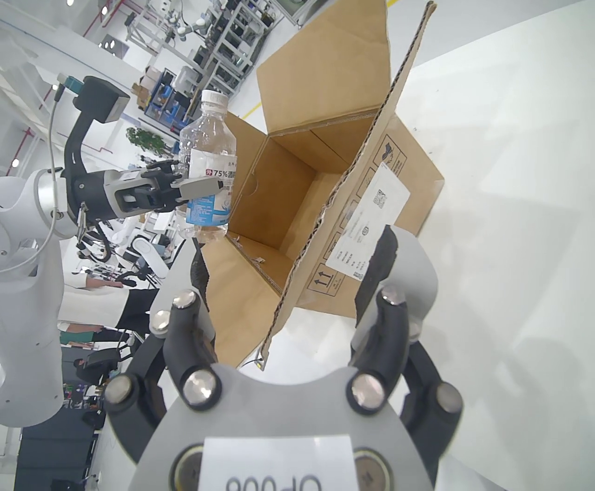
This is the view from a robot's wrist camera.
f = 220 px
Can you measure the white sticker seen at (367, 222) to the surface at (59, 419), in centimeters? Roughly 682.3 cm in a straight line.
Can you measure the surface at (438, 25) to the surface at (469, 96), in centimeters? Roughly 150.3 cm in a straight line.
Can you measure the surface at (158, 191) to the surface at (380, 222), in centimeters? Roughly 24.3 cm in a straight line.
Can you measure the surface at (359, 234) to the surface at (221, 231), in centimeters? Roughly 17.4 cm in a straight line.
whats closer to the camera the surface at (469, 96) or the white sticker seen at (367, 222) That would be the white sticker seen at (367, 222).
